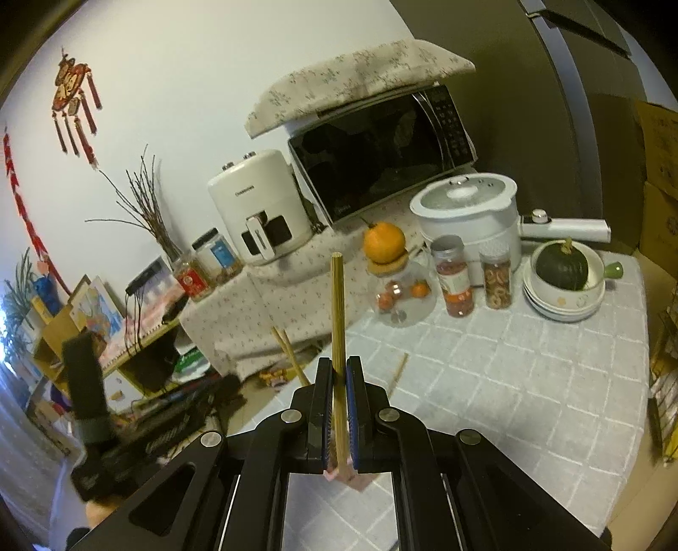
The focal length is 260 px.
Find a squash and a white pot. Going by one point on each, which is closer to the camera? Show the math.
Squash: at (382, 240), depth ≈ 44.4 cm
White pot: at (474, 207), depth ≈ 38.6 cm
Comparison: 38.6 < 44.4
Answer: white pot
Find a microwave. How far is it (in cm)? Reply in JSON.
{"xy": [382, 146], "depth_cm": 54.3}
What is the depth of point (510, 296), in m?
0.406
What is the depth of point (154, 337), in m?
0.740
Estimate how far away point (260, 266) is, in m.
0.713
